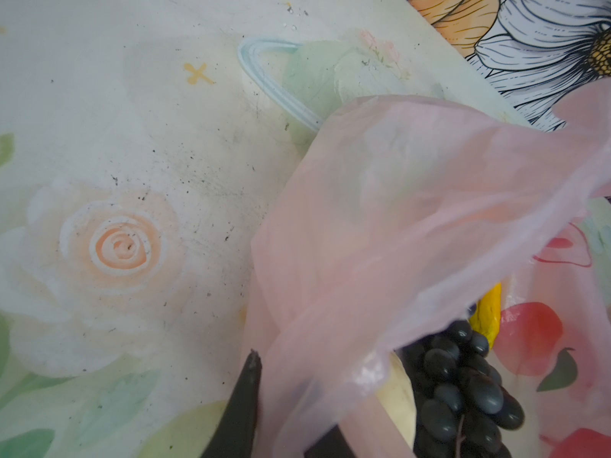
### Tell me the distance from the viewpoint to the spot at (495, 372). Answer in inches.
7.7

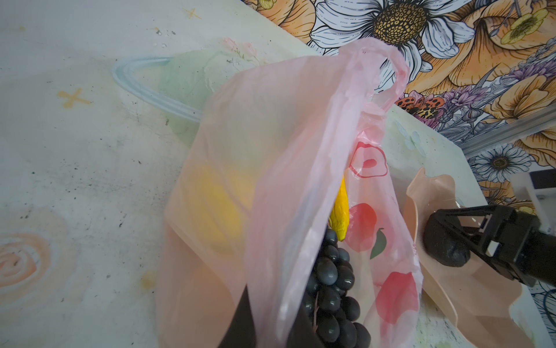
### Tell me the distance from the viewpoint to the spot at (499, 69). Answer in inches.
18.9

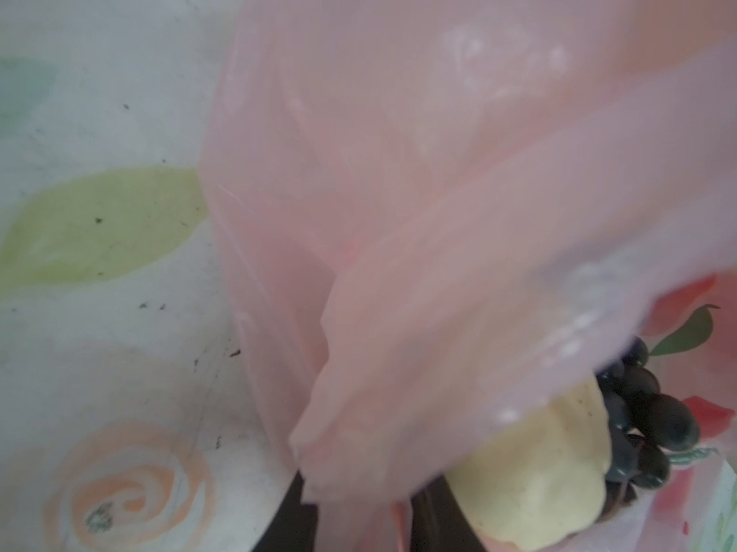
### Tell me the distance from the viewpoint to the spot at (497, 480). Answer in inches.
3.5

